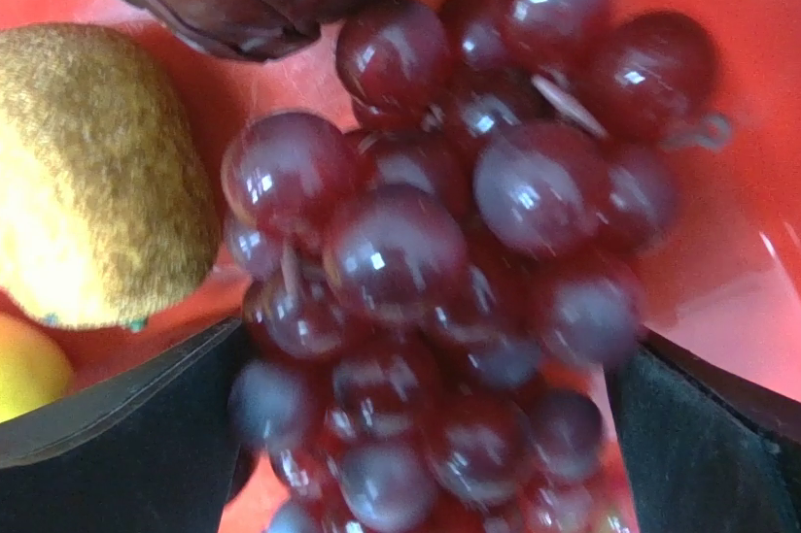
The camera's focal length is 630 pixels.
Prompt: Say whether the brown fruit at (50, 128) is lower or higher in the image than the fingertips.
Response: higher

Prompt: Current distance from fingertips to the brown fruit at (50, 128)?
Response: 88 millimeters

